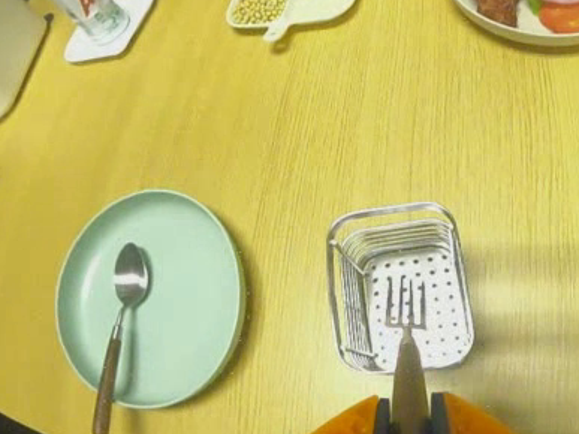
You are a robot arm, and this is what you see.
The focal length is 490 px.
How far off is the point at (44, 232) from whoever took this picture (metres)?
0.500 m from the camera.
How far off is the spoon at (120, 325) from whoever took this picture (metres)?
0.389 m from the camera.
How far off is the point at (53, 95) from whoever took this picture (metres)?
0.603 m from the camera.
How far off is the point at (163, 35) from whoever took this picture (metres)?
0.566 m from the camera.
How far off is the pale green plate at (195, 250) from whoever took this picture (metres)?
0.410 m from the camera.
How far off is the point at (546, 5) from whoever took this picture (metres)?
0.370 m from the camera.
